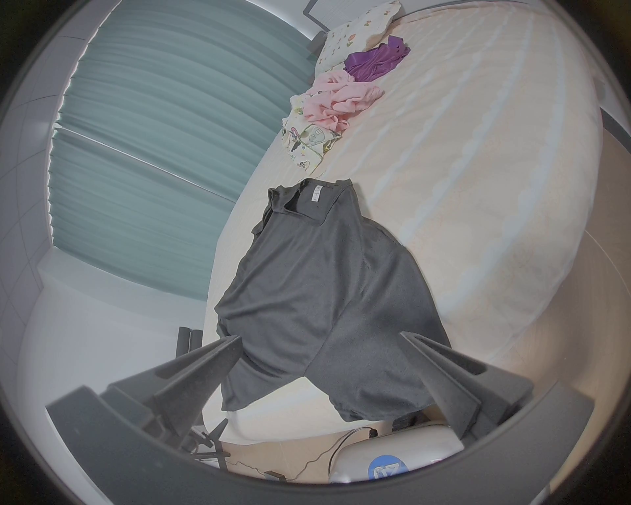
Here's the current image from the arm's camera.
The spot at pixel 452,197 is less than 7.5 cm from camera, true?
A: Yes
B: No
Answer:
B
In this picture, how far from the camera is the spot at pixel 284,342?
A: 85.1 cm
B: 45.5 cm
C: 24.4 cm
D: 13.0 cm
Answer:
C
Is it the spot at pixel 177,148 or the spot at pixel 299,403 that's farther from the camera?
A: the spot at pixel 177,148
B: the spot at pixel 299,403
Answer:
A
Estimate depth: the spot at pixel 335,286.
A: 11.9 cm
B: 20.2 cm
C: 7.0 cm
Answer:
B
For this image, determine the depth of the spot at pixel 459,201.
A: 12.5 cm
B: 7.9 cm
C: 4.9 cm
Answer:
A
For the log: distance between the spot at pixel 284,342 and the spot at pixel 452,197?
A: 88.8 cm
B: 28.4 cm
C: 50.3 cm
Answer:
B
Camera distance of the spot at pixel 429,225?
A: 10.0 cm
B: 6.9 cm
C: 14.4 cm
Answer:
C
